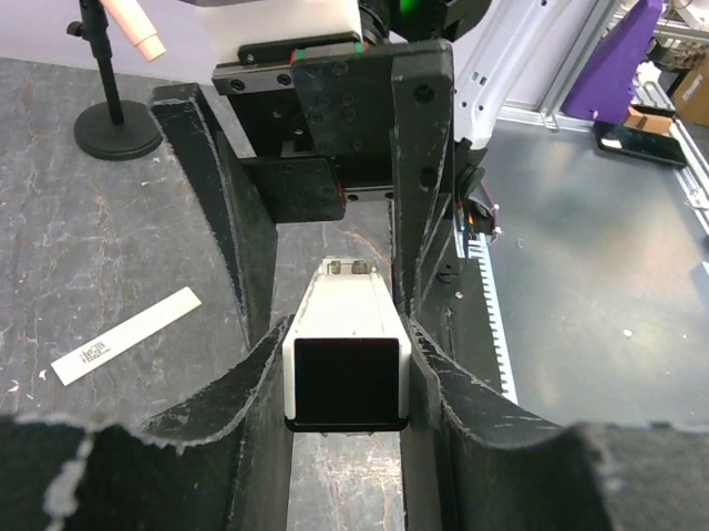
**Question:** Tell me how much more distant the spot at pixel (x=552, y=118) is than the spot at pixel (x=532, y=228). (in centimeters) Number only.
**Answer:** 16.9

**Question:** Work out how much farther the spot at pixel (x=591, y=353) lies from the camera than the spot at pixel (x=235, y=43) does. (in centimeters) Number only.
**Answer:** 38.7

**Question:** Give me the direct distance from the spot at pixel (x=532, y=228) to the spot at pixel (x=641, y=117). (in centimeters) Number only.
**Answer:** 40.4

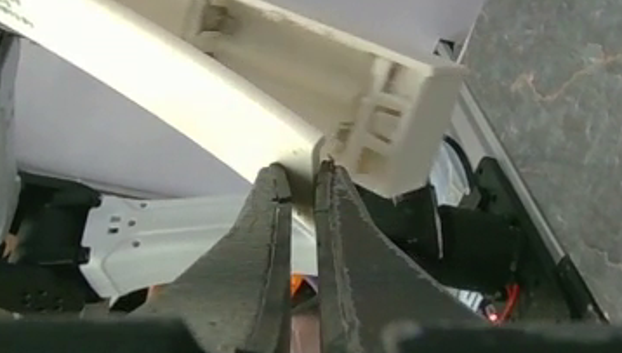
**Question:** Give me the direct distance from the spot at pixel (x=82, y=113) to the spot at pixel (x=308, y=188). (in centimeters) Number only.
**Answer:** 76.0

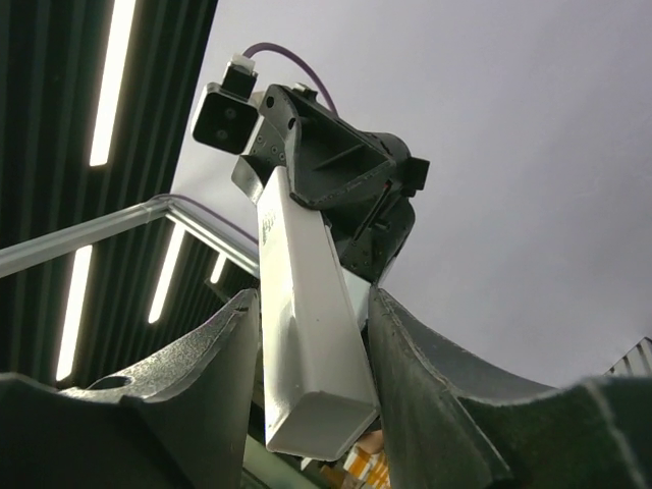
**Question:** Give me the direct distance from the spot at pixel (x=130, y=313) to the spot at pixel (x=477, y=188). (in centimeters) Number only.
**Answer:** 314.8

